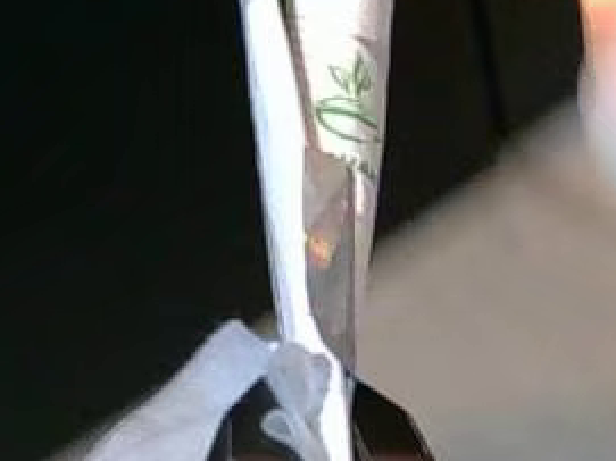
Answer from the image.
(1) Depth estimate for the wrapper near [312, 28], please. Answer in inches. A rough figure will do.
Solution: roughly 5in
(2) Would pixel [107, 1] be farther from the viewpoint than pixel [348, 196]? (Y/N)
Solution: Y
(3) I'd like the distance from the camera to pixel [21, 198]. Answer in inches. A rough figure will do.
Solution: roughly 34in
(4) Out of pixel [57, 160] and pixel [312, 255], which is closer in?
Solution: pixel [312, 255]
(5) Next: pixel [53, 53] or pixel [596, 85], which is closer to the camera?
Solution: pixel [596, 85]
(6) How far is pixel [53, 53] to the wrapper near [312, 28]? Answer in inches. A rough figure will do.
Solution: roughly 29in
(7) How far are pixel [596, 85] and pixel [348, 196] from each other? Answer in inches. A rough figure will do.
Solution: roughly 19in
